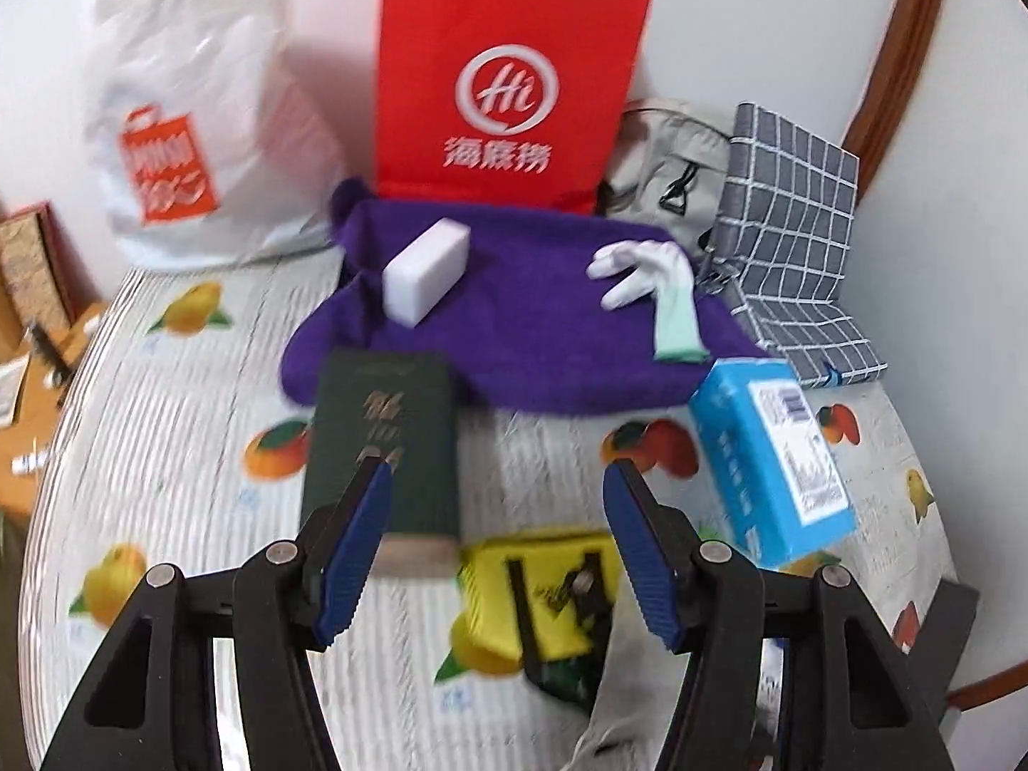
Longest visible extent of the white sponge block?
10 cm.
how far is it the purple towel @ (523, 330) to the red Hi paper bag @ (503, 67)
23 cm.
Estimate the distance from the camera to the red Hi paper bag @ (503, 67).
31 cm.
